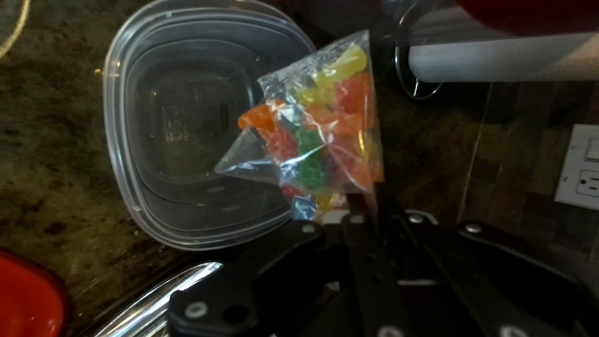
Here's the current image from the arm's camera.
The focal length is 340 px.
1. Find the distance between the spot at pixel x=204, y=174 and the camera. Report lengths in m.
0.316
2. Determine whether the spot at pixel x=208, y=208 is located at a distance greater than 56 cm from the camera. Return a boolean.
False
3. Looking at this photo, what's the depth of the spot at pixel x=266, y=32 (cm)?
24.5
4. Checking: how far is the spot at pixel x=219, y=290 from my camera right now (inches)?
3.5
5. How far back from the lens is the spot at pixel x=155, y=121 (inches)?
11.2
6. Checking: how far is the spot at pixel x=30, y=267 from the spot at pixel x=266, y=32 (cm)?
24.1
